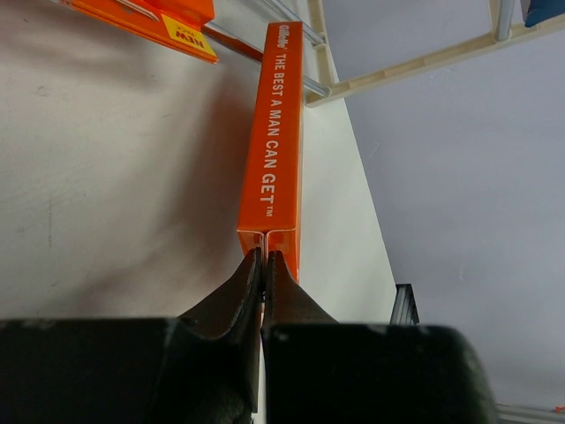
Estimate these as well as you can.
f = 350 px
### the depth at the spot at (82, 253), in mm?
156 millimetres

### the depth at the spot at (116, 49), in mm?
184 millimetres

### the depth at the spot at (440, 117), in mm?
525 millimetres

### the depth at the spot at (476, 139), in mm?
519 millimetres

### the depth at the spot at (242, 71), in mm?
286 millimetres

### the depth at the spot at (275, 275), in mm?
110 millimetres

